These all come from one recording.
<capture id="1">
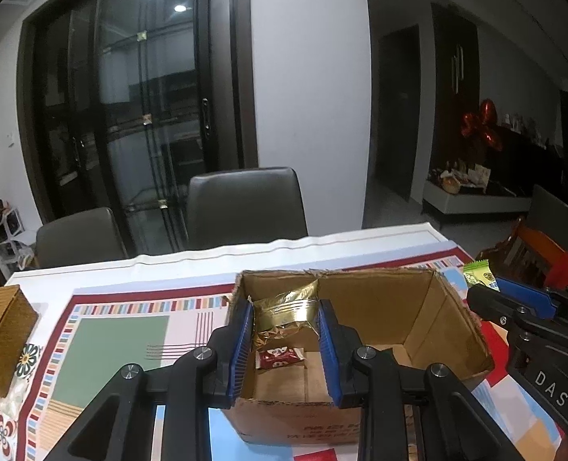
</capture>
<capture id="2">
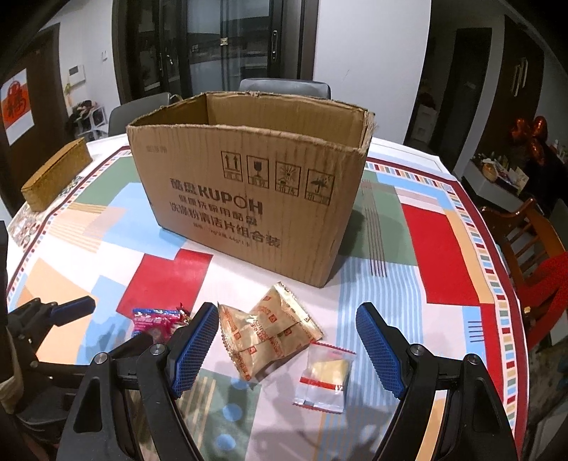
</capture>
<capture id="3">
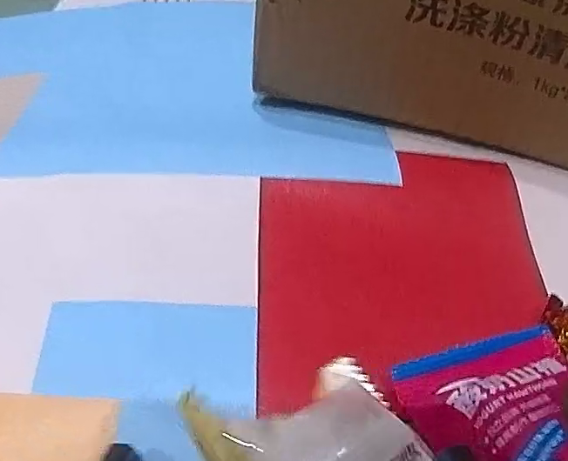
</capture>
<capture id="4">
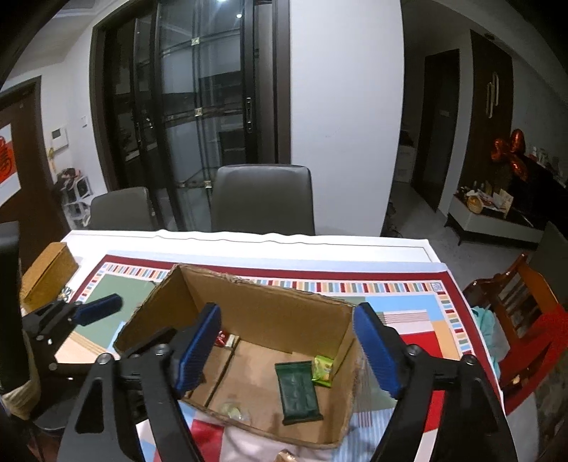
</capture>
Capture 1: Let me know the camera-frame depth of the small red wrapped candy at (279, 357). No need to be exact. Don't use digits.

Twenty-nine centimetres

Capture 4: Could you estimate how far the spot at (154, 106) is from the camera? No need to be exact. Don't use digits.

One hundred six centimetres

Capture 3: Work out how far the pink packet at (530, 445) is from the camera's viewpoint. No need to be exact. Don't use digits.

Ten centimetres

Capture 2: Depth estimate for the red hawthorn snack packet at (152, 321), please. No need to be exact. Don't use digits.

Seventeen centimetres

